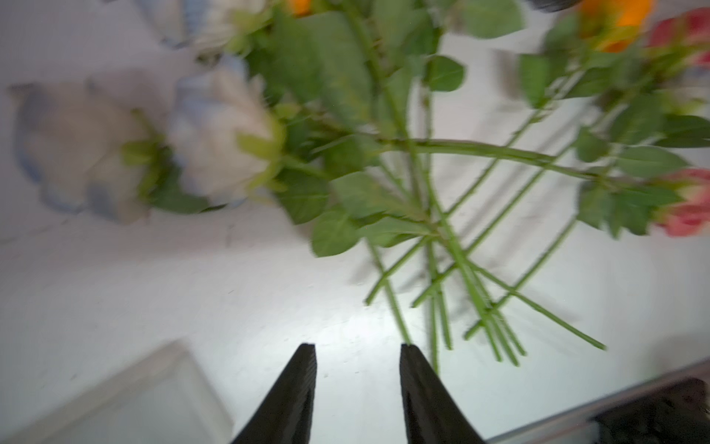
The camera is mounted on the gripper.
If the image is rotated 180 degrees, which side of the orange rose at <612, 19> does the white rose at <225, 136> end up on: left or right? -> right
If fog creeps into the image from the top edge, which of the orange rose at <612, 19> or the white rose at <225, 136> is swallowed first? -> the orange rose
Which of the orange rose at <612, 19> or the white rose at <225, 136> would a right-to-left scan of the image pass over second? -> the white rose
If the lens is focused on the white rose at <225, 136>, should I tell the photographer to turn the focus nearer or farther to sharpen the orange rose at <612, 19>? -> farther
